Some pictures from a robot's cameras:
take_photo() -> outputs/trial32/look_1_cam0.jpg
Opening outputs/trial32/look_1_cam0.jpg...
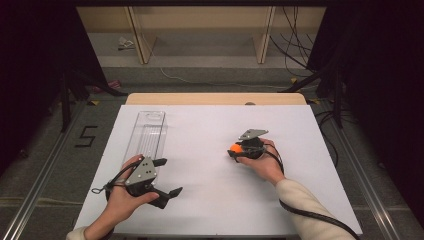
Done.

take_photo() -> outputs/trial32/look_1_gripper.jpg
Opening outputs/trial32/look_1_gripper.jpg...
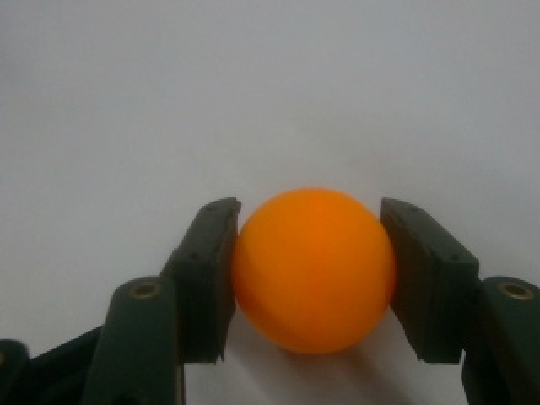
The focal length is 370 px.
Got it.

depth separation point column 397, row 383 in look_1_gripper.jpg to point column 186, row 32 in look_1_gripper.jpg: 0.09 m
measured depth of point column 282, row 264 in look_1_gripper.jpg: 0.08 m
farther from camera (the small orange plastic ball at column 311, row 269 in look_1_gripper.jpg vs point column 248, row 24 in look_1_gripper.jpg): point column 248, row 24 in look_1_gripper.jpg
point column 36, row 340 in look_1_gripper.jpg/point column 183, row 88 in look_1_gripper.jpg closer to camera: point column 36, row 340 in look_1_gripper.jpg
